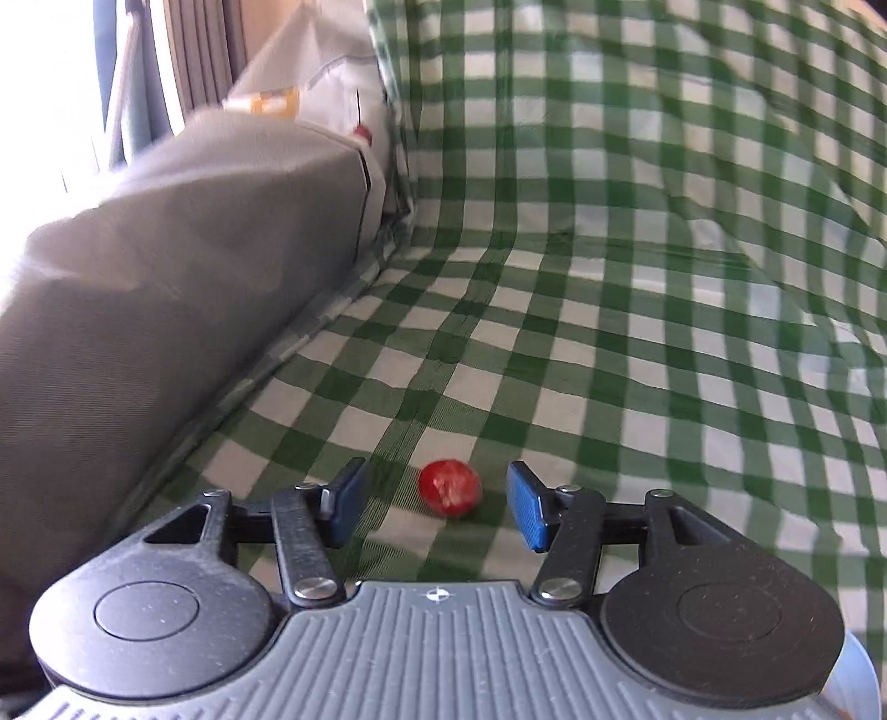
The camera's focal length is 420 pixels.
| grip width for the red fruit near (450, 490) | 0.030 metres |
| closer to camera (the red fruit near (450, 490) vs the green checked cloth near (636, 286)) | the red fruit |
